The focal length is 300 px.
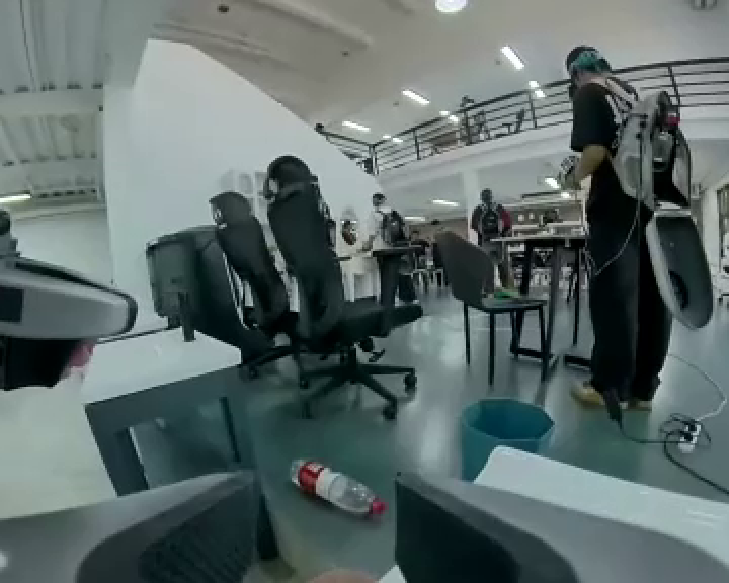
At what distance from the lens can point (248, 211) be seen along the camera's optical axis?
158.2 cm

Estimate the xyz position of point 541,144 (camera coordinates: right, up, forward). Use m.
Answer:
(3.005, 2.494, 4.708)

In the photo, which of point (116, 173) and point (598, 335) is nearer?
point (598, 335)

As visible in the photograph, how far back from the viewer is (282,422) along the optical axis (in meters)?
1.30

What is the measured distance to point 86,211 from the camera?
12.221ft

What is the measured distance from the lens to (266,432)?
3.959ft

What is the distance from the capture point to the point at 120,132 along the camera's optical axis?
184.3 cm

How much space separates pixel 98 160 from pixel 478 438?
4839 mm

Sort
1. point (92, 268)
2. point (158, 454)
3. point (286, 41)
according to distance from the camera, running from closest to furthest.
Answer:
point (158, 454) → point (92, 268) → point (286, 41)

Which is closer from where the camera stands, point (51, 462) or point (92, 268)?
point (51, 462)

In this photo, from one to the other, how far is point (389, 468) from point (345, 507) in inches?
10.37

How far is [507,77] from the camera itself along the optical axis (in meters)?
5.63

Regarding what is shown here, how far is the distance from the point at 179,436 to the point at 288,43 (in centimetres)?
755.1

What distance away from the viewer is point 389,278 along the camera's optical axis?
50.15 inches

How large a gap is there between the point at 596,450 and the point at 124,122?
3462 millimetres

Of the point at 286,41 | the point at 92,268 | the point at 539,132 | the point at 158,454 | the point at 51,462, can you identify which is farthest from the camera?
the point at 286,41

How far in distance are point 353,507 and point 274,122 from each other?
4289 mm

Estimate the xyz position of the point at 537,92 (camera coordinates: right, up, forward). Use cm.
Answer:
(312.0, 356.0, 474.3)

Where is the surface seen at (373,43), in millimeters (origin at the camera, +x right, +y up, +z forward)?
(336, 5480, 5907)

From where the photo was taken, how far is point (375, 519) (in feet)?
2.31

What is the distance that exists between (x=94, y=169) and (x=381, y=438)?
4.81 metres

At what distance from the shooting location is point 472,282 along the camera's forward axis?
1523 millimetres

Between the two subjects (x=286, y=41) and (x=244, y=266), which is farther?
(x=286, y=41)
